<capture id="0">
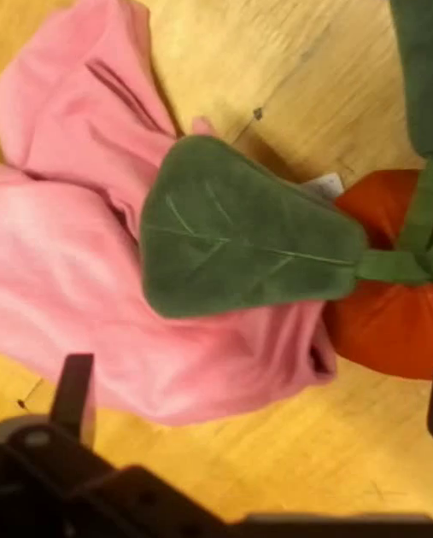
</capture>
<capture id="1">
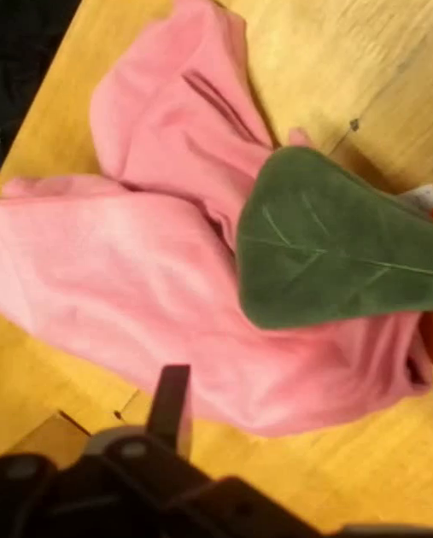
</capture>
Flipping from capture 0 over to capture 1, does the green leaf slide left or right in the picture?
Right.
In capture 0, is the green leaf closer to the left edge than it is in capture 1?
Yes.
